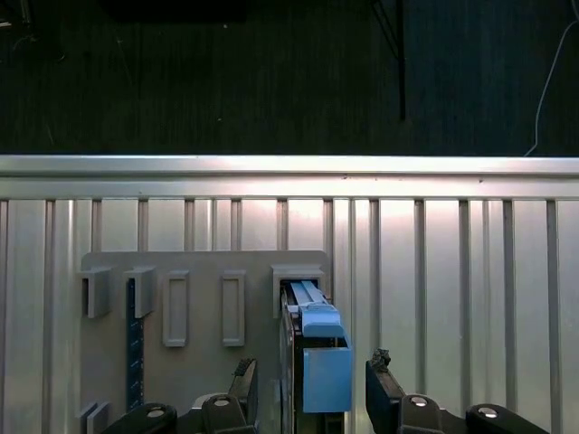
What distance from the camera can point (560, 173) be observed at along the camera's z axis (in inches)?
12.39

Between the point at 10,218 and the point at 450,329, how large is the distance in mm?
387

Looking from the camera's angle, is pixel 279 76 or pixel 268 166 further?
pixel 279 76

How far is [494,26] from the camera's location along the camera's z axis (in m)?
1.154

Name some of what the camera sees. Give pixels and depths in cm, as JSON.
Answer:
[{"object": "slatted metal table", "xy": [452, 272], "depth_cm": 31.0}]

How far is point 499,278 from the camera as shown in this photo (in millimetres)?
311

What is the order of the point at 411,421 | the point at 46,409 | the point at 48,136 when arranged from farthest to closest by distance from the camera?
the point at 48,136 > the point at 46,409 > the point at 411,421

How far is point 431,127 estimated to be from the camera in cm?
111.7

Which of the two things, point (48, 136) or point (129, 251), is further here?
point (48, 136)

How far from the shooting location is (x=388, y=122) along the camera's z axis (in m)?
1.111

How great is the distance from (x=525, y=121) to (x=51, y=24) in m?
1.507

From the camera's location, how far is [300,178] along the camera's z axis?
30.9 cm

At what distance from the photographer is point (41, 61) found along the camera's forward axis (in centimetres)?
107.7

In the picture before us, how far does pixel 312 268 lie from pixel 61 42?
1211 millimetres

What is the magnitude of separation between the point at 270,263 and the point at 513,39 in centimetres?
129.5

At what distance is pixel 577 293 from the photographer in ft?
1.022

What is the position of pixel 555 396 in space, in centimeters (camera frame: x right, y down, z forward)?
(23.1, 15.3, 30.9)

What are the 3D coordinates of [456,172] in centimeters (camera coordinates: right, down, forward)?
(14.6, -4.3, 31.2)
